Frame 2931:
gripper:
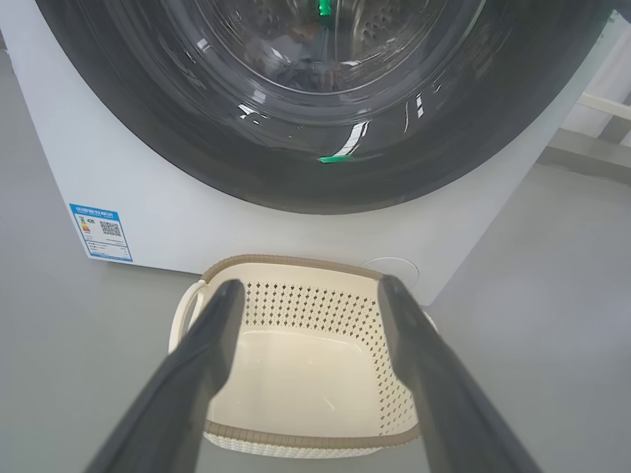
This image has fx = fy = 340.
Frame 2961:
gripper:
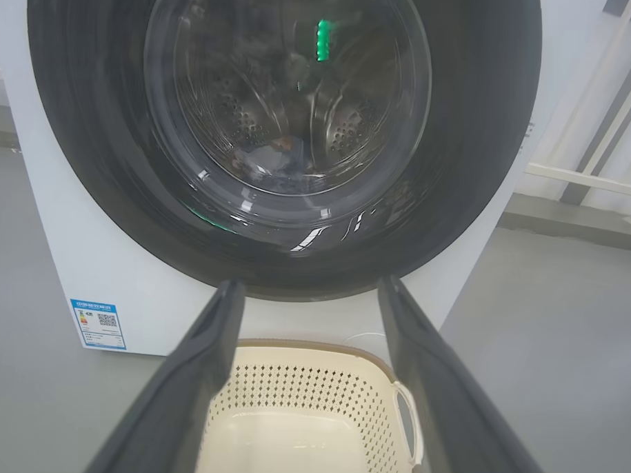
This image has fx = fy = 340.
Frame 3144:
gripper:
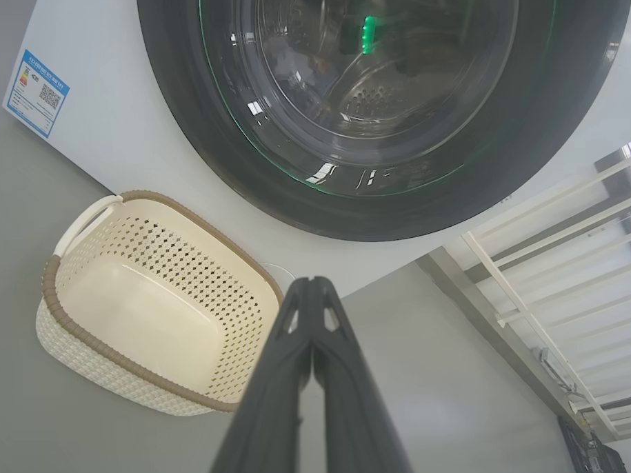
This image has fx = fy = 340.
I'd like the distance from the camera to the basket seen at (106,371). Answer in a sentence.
It's about 339 mm away.
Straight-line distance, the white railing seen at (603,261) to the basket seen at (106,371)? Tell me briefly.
Close to 1915 mm.
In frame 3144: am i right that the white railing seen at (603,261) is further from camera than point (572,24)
yes
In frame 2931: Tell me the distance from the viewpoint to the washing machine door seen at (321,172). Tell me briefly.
About 356 mm from the camera.
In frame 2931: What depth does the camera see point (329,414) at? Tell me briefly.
Looks like 442 mm.
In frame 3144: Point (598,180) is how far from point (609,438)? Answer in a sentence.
My estimate is 1763 mm.
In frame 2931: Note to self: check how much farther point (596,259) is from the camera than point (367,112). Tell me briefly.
468 mm, approximately.
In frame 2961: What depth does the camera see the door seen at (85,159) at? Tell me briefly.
Roughly 331 mm.
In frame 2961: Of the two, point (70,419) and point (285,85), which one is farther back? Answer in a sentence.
That's point (70,419).
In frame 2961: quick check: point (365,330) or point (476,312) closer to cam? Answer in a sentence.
Point (365,330) is closer to the camera.
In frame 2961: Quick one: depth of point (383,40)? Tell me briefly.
About 319 mm from the camera.
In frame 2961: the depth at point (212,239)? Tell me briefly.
Somewhere near 398 mm.
